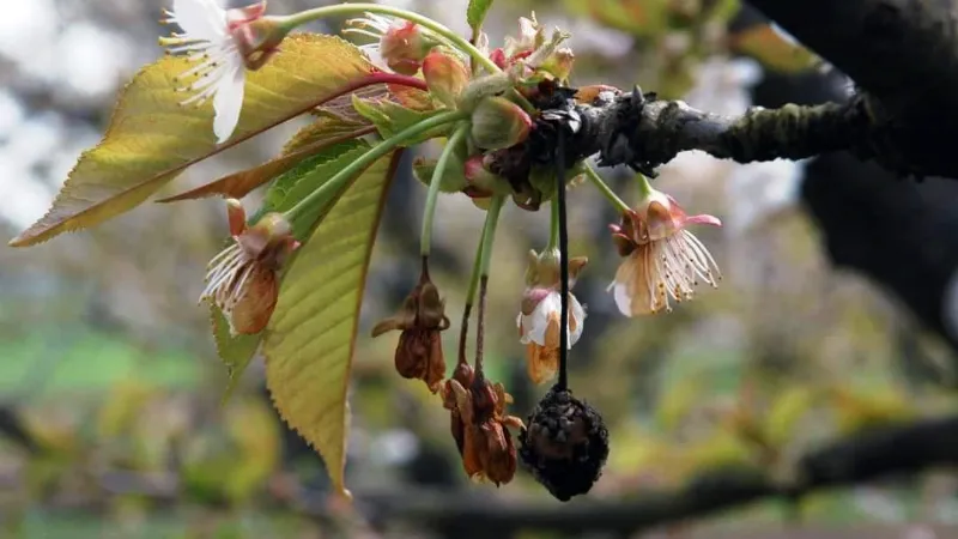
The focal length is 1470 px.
Say whether the yellow-green leaf near (189, 131) is located less than 11 centimetres from the camera that shot this. Write 1 for yes and 0 for no.
0
Would you say the black shriveled fruit near (564, 444) lies more than 11 centimetres from where the camera is? Write 1 for yes and 0 for no.
1
depth from camera for the withered brown flower near (249, 270)
(in cm)
About 16.5 centimetres.
